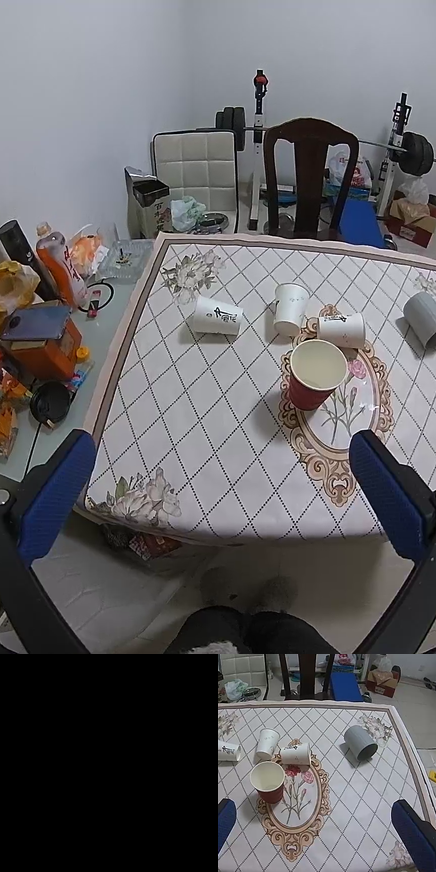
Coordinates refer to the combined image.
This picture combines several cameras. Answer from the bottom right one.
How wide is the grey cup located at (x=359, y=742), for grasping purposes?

about 8.6 cm

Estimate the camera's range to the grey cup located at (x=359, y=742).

about 60.1 cm

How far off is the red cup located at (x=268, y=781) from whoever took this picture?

about 47.3 cm

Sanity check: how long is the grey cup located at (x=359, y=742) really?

about 13.0 cm

